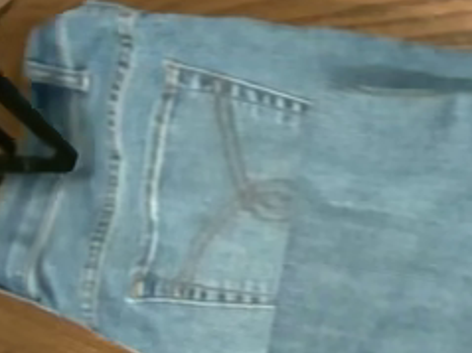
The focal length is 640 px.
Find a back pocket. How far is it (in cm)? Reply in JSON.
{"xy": [226, 123], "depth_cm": 38.7}
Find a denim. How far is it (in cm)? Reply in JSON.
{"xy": [467, 253], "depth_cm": 31.3}
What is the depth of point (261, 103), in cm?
37.6
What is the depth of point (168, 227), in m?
0.409
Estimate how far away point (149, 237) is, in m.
0.413
